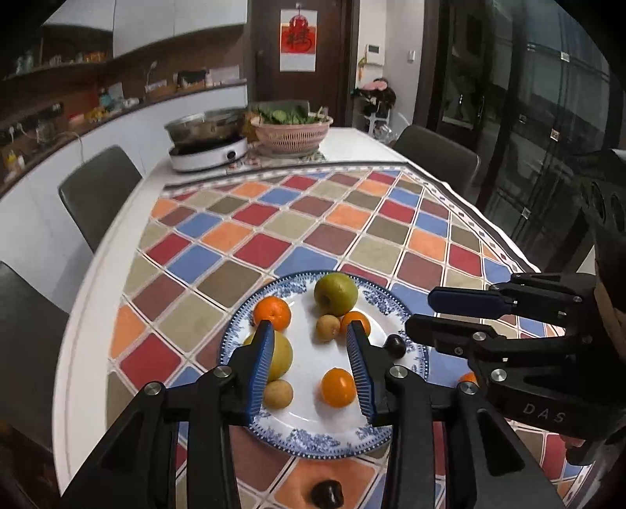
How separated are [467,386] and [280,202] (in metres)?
0.444

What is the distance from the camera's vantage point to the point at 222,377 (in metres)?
0.075

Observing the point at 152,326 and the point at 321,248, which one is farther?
the point at 321,248

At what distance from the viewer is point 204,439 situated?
4.8 centimetres

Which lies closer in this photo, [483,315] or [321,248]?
[483,315]

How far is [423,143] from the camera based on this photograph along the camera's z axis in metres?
0.699

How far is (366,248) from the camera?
0.365 meters

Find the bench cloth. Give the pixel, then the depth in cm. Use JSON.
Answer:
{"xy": [274, 223], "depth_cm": 40.5}

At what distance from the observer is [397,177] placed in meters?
0.583

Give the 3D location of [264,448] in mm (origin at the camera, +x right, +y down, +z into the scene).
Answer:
(-41, 162, 167)

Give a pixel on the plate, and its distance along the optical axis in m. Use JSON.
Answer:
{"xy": [313, 439], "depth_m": 0.168}

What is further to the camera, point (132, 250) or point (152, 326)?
point (132, 250)

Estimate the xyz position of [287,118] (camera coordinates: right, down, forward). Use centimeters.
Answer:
(-7.5, -48.1, 67.9)

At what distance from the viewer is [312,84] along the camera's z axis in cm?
177.2

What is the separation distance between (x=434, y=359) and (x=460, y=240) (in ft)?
0.882

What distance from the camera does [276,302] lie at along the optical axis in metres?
0.243

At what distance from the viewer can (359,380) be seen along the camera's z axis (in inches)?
3.39

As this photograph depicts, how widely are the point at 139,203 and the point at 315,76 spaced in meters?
2.082

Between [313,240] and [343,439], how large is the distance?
28.0cm
